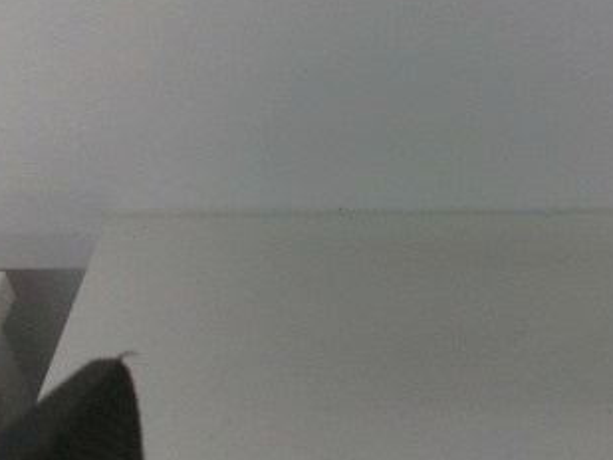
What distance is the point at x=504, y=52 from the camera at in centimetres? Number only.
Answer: 56.9
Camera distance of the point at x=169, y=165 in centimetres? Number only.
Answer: 64.8
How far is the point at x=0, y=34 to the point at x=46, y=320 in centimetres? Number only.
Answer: 22.2
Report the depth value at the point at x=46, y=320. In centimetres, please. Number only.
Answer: 70.4
